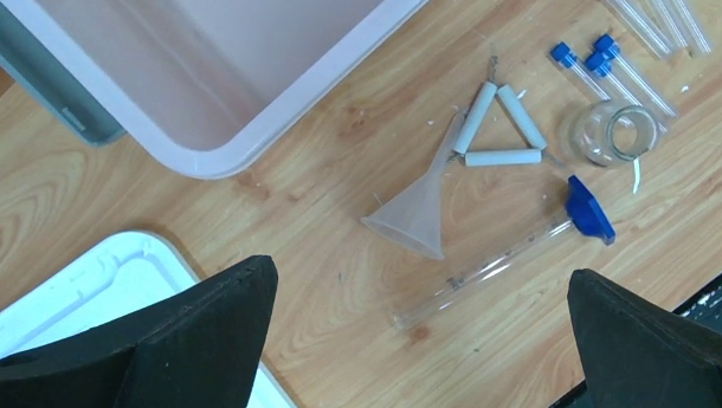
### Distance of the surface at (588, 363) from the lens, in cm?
Depth: 12.3 cm.

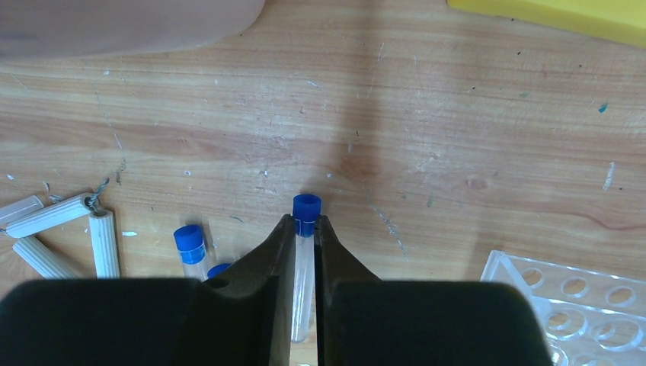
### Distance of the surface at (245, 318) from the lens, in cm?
Depth: 4.8 cm.

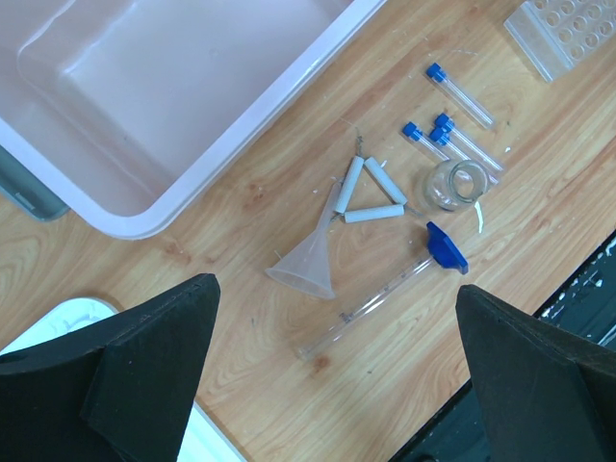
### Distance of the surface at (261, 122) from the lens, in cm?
Depth: 24.6 cm.

